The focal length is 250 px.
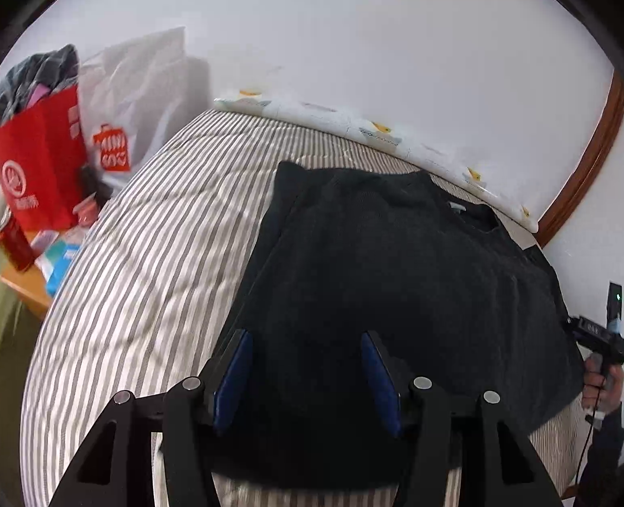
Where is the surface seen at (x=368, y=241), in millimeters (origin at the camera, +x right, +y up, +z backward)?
(47, 10, -203)

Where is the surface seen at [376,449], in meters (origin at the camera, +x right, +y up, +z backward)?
(0.036, -0.104, -0.098)

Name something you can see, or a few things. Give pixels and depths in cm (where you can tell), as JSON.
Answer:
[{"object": "white patterned pillow", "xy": [351, 121], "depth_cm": 38.5}, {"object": "white bag", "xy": [142, 97], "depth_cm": 26.0}, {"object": "black sweater", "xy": [391, 274], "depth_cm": 18.5}, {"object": "striped bed cover", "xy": [149, 254], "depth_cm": 15.5}, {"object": "red bag", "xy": [40, 161]}]

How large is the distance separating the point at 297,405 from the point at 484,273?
0.232 meters

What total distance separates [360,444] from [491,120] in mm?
615

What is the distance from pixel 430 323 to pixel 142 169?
12.55 inches

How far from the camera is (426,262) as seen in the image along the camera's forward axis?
0.206 meters

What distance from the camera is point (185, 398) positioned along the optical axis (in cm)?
6.2

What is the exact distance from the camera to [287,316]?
14.0 cm

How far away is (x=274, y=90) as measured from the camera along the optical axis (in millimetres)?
377

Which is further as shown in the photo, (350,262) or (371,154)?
(371,154)

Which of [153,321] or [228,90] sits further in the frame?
[228,90]

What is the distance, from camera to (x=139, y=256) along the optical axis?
0.151m

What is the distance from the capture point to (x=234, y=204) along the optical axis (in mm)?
216

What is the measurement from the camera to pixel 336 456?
0.306ft

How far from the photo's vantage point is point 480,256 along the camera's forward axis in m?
0.240

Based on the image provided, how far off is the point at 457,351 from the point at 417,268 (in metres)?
0.077

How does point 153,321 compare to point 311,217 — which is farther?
point 311,217
